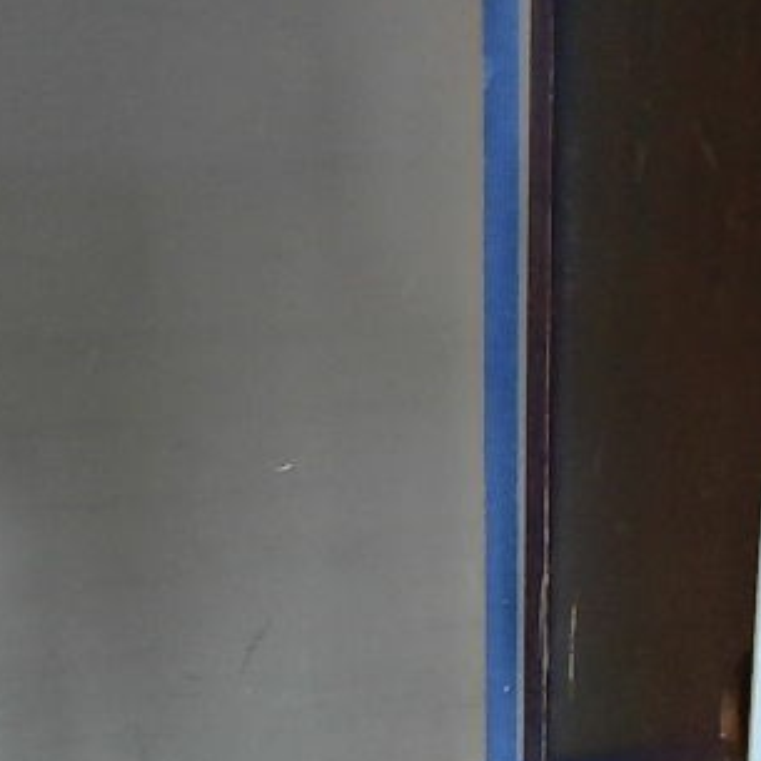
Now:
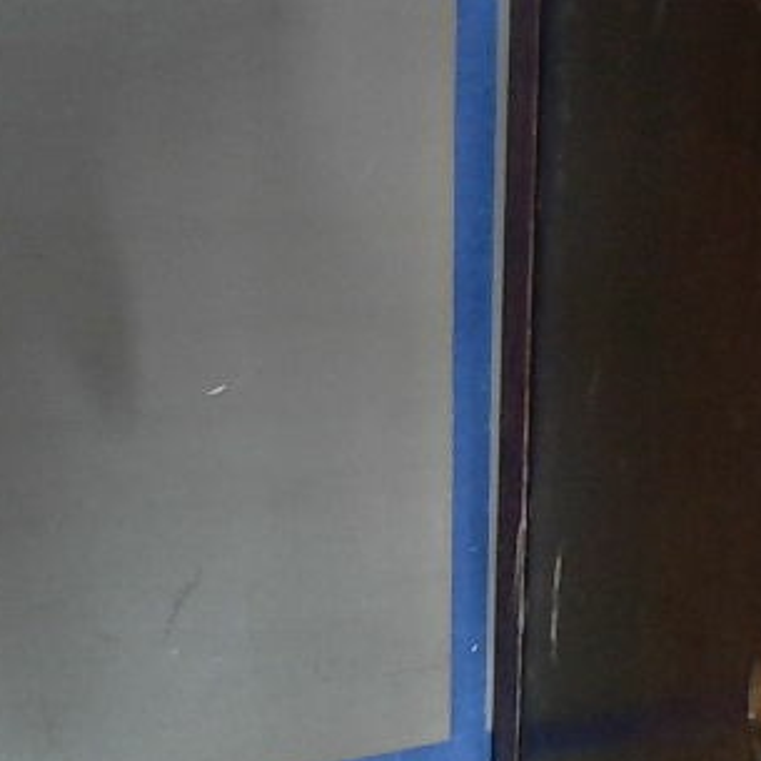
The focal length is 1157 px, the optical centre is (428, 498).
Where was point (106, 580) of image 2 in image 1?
[191, 627]
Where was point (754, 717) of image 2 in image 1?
[725, 736]
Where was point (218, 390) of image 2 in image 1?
[286, 468]
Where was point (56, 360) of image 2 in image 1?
[154, 445]
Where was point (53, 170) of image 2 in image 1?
[154, 291]
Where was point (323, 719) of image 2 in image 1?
[374, 751]
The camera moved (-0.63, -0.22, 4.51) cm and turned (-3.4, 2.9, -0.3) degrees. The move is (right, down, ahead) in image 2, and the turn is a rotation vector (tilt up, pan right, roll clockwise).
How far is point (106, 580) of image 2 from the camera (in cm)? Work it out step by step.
Match in image 1: (191, 627)
Lens distortion: small
With the camera's turn undone = (191, 627) rotated by (3.4, -2.9, 0.3) degrees = (130, 558)
Disparity in x = 130 - 106 = 24 px
Pixels from centre = 130 - 428 = -298 px
Depth = (focal length * move right - pixels from centre * move ahead) / disparity = (1157 * (-0.63) - (-298) * 4.51) / 24 = (-728.91 - (-1343.98)) / 24 = 615.07 / 24 = 25.6 cm
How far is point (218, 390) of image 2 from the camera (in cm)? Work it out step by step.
Match in image 1: (286, 468)
Lens distortion: small
With the camera's turn undone = (286, 468) rotated by (3.4, -2.9, 0.3) degrees = (226, 398)
Disparity in x = 226 - 218 = 8 px, too small to triangulate
Depth by eye ~ 25.0 cm
